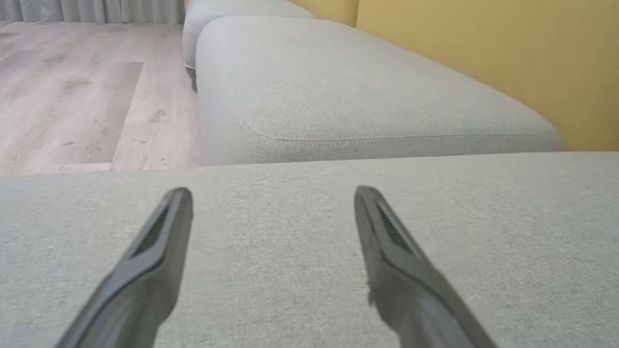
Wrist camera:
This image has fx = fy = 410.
Measured in 3D, the distance from the point at x=320, y=8 to the point at x=358, y=265 is 1853mm.
Measured in 3D, the distance from the point at x=359, y=125 to the point at x=0, y=265 is 469mm.
Measured in 3D, the distance from the point at x=485, y=302 to the point at x=585, y=22 is 684mm.
The point at x=585, y=22 sits deeper in the scene than the point at x=485, y=302, by 475mm.
The point at x=320, y=8 sits deeper in the scene than the point at x=358, y=265, by 1655mm.
The distance between the lens and the point at x=359, y=125 is 600mm.
The point at x=0, y=265 is at a depth of 233mm.
Relative to the camera, the point at x=98, y=268 sits at a depth of 238mm.
